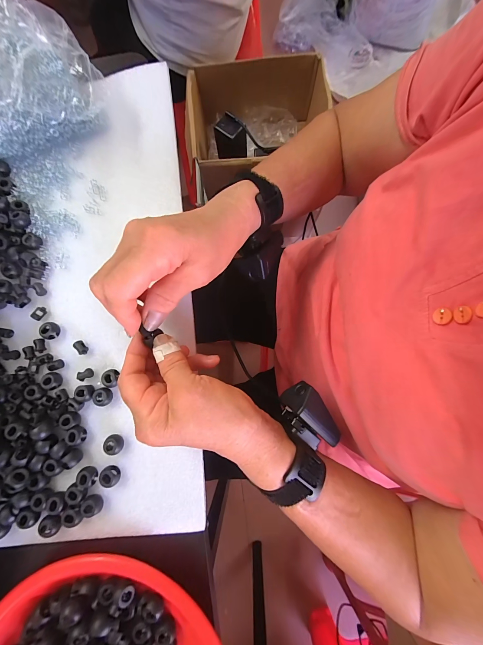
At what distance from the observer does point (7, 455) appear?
0.763 ft

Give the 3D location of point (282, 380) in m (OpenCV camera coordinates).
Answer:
(0.066, 0.094, 0.417)

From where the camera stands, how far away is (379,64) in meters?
1.23

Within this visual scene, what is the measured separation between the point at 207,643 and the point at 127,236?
0.33 metres

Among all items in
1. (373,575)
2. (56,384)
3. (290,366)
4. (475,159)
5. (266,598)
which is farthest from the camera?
(266,598)

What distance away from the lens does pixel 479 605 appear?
17.9 cm

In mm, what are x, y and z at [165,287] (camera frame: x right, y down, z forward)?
(-58, -26, 196)

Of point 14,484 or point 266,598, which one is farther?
point 266,598

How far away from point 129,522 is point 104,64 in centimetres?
55.9

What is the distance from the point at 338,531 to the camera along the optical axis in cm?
21.1

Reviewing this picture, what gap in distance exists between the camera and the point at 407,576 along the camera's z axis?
0.21 m

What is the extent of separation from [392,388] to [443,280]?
0.298ft

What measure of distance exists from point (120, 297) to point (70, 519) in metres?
0.21

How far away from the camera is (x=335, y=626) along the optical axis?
2.492 feet

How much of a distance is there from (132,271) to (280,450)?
173 mm

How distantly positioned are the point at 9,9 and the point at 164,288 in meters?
0.28

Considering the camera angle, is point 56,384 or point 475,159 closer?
point 475,159

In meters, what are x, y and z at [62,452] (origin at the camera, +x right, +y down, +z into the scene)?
(-0.167, 0.121, 0.237)

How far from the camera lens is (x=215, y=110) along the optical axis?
598mm

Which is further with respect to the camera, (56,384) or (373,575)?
(56,384)

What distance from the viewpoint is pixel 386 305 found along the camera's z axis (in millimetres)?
218

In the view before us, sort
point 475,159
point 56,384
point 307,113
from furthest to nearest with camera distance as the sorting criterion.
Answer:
point 307,113 > point 56,384 > point 475,159

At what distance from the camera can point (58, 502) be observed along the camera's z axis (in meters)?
0.23
